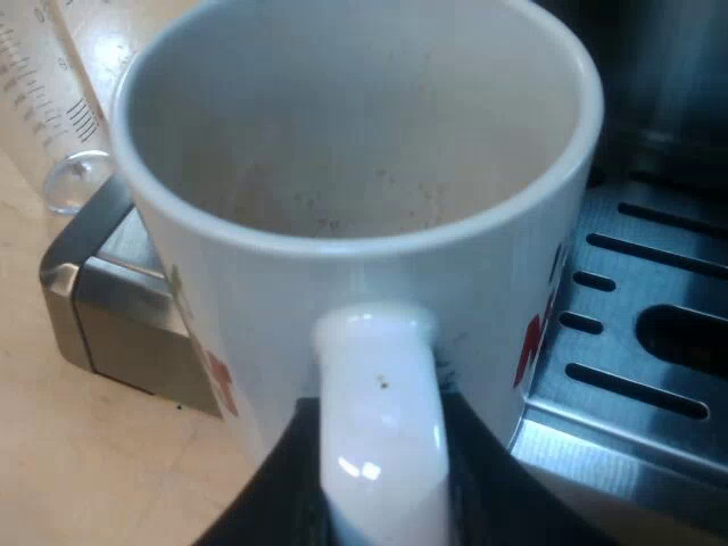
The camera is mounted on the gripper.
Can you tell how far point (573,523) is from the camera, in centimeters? Maybe 7.3 centimeters.
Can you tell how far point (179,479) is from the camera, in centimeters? Maybe 23.9 centimeters.
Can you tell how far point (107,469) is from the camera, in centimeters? Maybe 24.3 centimeters.
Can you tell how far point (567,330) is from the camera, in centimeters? Maybe 19.8 centimeters.
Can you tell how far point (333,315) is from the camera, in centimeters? Maybe 10.1 centimeters.
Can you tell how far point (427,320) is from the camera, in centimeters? Maybe 10.2 centimeters.
